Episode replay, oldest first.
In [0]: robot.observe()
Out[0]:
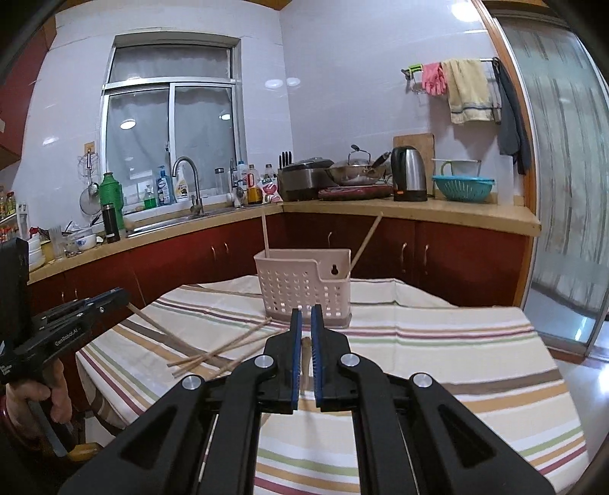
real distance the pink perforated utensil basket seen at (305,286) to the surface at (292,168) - 99.3 centimeters
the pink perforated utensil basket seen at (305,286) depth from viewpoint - 43.5 centimeters
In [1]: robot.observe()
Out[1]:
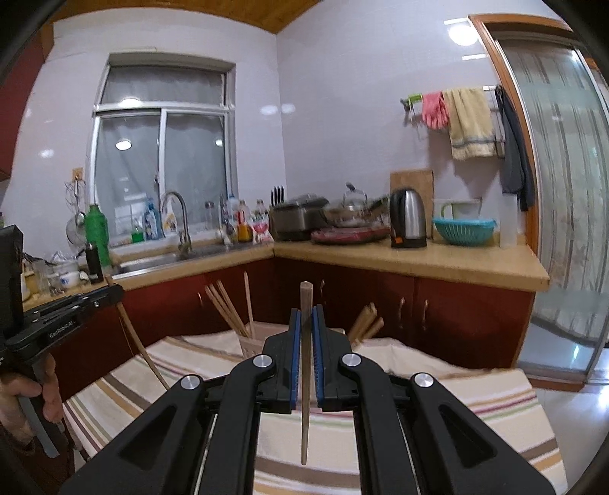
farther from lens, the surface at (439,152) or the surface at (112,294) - the surface at (439,152)
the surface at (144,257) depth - 116.9 centimeters
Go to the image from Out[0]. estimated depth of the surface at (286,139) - 179.5 centimeters
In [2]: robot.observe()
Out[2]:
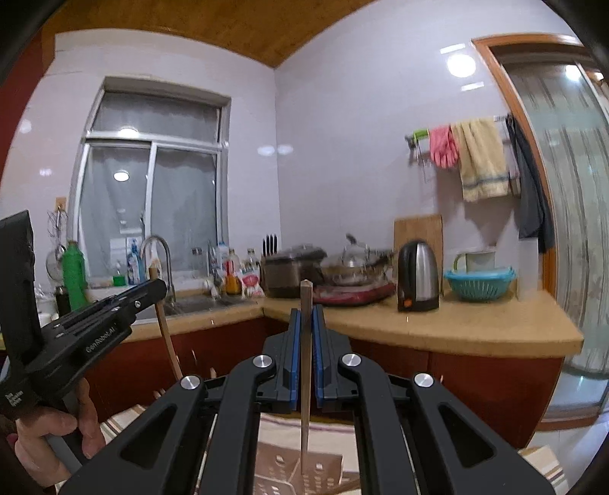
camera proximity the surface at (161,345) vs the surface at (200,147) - the surface at (161,345)
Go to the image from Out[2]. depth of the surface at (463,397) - 40.5 centimeters
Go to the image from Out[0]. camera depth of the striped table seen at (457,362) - 29.4 centimeters
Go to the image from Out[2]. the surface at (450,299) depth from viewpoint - 75.9 centimeters
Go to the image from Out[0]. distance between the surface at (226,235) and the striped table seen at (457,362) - 98.5 centimeters
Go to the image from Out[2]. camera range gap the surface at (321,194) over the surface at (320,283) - 35.5 centimeters
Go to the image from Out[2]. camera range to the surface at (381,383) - 6.3 centimeters
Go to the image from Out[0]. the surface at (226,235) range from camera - 102.0 centimeters
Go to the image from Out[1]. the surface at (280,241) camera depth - 133.8 centimeters
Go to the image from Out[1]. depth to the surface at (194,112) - 138.9 centimeters
